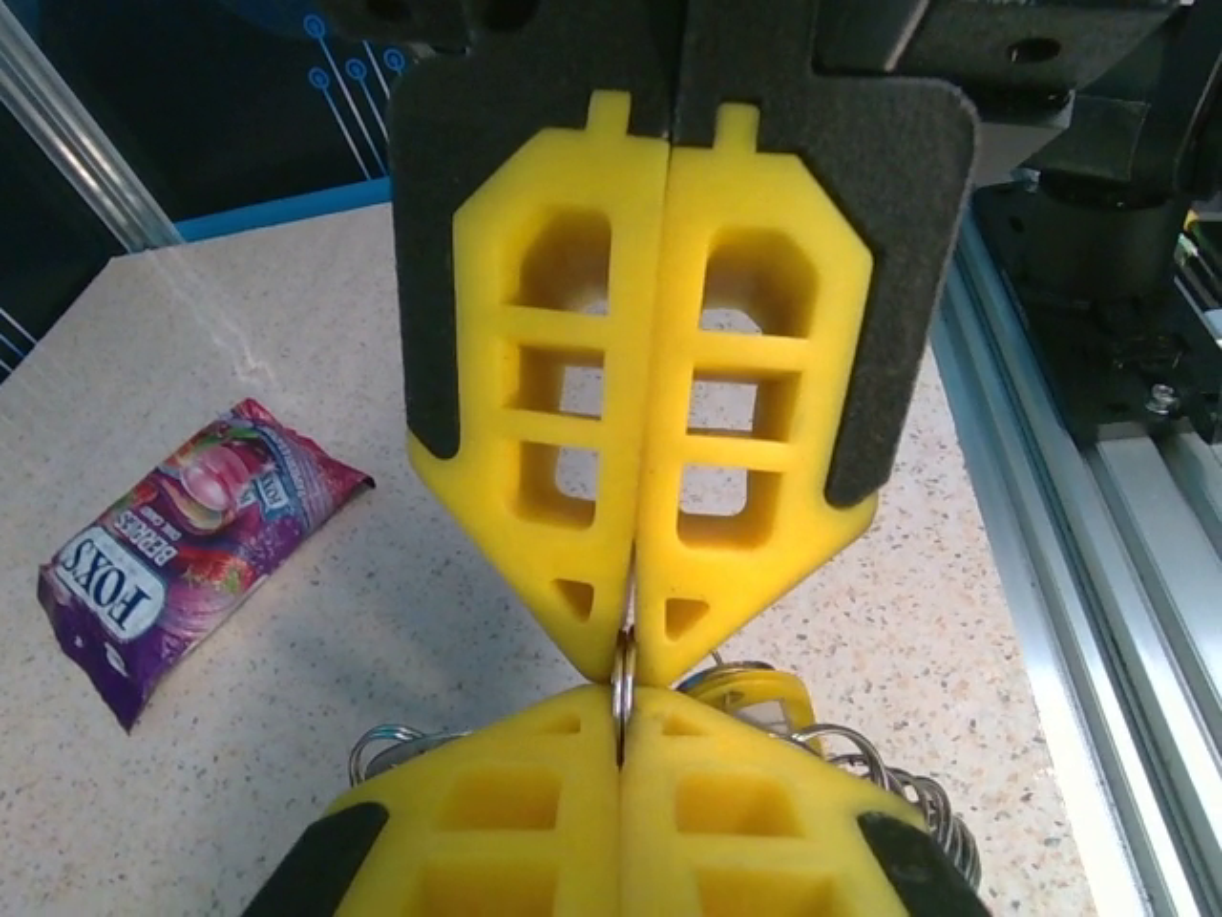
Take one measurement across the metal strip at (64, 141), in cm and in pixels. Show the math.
Physical span ~ 5.2 cm
Opposite edges: (48, 155), (93, 120)
Span in the image = sqrt((93 - 48)**2 + (155 - 120)**2) = 57 px
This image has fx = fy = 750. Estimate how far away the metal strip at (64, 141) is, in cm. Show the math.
Distance = focal length * physical span / span in the image = 750 * 5.2 / 57 = 68.4 cm
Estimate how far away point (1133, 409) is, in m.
0.319
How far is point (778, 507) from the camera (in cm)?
7.9
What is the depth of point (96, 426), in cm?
53.0
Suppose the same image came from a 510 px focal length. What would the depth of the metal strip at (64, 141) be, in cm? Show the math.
Distance = focal length * physical span / span in the image = 510 * 5.2 / 57 = 46.5 cm
